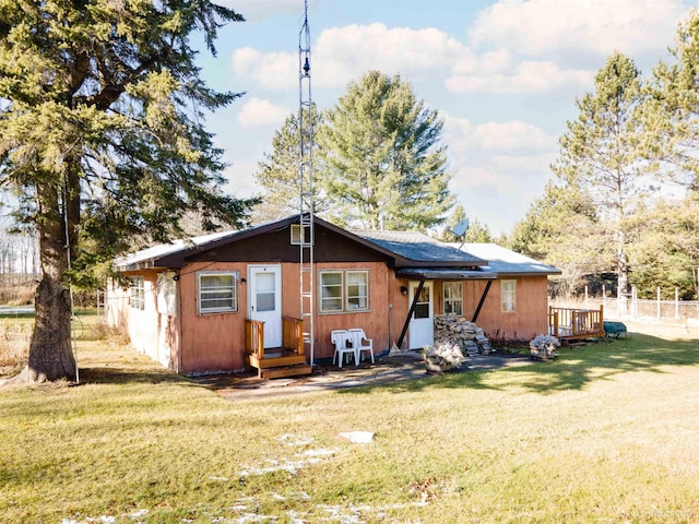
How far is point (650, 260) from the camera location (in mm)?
26125

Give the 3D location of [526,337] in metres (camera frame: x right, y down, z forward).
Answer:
(5.87, 2.51, 16.11)

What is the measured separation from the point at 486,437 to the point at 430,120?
2632cm

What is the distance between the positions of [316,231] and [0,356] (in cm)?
773

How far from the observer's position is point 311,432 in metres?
6.79

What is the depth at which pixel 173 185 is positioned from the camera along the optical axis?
9141 millimetres

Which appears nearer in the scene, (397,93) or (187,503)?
(187,503)

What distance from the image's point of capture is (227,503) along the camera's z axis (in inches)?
181

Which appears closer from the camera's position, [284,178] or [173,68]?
[173,68]

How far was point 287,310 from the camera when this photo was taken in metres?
11.5

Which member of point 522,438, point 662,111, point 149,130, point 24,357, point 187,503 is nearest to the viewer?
point 187,503

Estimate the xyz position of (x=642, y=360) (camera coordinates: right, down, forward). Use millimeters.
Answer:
(7593, 2559, 12617)

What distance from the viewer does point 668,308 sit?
75.3ft

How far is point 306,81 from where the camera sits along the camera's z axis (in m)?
10.7

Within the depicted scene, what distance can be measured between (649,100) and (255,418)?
2211 centimetres

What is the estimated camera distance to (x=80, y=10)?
8.27 m

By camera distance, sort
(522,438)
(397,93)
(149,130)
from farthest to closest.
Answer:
1. (397,93)
2. (149,130)
3. (522,438)

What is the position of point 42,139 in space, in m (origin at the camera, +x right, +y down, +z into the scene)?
(-4.66, -1.86, 7.38)

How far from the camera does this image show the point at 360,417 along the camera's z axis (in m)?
7.54

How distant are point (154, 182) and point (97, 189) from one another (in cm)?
144

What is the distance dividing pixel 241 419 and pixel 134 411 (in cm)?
178

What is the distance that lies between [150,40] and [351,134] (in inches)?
815

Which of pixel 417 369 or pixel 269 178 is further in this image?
pixel 269 178
